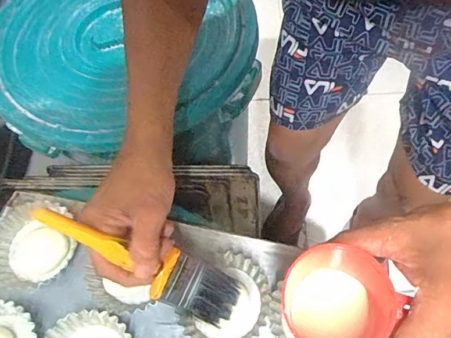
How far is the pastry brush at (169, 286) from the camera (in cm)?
34.2
